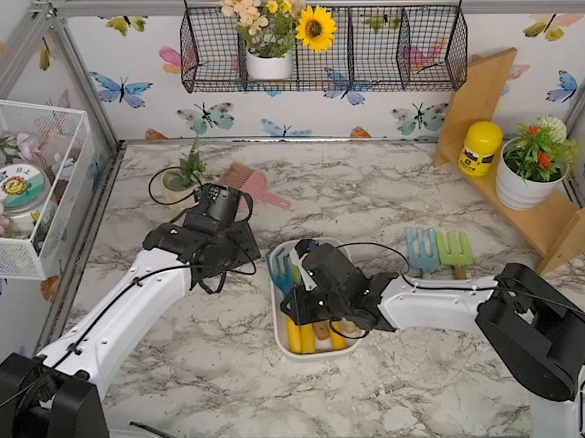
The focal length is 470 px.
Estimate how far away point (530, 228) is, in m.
0.975
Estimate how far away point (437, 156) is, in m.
1.156
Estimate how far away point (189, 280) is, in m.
0.571
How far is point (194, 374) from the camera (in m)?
0.864
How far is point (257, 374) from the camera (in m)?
0.865
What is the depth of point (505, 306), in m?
0.545
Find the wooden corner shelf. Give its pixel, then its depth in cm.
(552, 233), 95.6 cm
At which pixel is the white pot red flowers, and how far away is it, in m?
(533, 161), 0.885 m
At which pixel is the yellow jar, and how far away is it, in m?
(484, 138), 0.995 m
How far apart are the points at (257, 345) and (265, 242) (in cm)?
23.3
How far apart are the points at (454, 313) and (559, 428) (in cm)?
20.1
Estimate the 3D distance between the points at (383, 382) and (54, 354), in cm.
58.9
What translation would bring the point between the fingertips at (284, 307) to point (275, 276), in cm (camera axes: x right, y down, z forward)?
-1.8, -5.7, 1.5
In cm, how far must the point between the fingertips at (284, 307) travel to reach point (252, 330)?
8.3
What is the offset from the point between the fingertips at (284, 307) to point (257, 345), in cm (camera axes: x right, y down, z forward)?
-5.1, 7.1, -0.6
